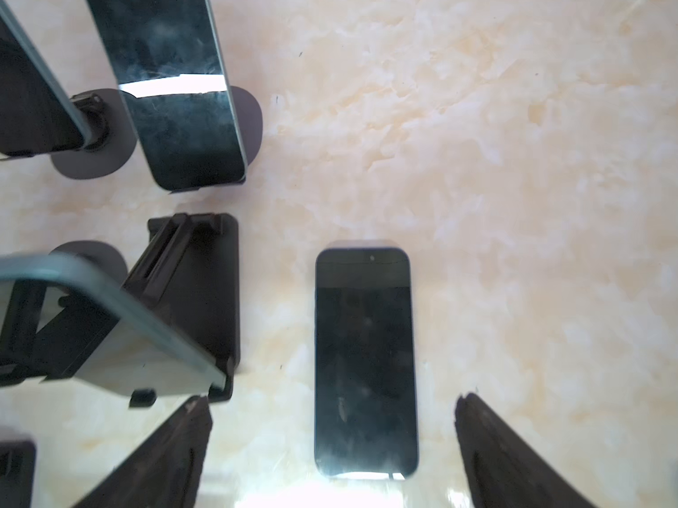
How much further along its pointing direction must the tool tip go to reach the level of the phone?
Around 4 in
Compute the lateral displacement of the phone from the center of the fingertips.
1 in right
